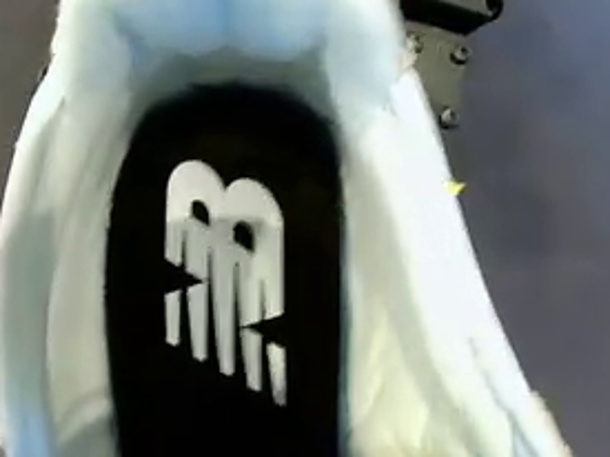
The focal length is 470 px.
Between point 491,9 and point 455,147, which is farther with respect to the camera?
point 455,147

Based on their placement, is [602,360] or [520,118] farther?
[520,118]

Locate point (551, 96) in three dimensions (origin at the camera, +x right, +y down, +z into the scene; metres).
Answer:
(0.114, -0.069, 0.199)

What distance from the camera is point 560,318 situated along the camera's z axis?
0.170 m

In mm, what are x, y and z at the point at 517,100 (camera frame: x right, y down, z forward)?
(93, -62, 194)

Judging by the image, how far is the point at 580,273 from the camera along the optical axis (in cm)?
17.6

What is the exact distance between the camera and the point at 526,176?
0.603 ft

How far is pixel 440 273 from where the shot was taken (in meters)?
0.077

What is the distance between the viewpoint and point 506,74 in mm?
197

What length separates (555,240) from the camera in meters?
0.178

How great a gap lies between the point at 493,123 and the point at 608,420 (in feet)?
0.467

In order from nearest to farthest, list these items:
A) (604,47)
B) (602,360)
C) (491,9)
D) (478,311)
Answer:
1. (478,311)
2. (491,9)
3. (602,360)
4. (604,47)

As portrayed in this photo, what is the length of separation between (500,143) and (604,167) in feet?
0.205

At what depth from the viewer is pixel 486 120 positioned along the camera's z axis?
0.187m

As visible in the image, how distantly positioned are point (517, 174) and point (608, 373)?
0.098 meters

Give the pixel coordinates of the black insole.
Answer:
(225, 369)

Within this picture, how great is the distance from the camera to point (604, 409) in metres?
0.162

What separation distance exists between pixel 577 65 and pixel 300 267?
19.6 cm
